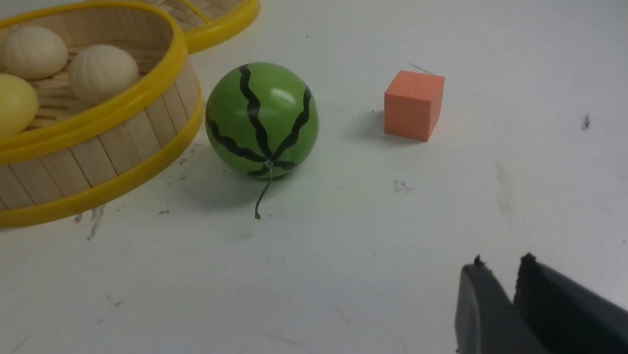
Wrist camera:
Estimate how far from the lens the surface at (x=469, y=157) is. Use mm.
Approximately 310 millimetres.
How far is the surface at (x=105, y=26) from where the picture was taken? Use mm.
Approximately 441 millimetres.
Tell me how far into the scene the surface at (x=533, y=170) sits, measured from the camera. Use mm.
Approximately 293 millimetres.
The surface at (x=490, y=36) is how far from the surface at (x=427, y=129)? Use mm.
Approximately 161 millimetres.
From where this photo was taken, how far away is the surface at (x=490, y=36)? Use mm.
Approximately 423 millimetres.
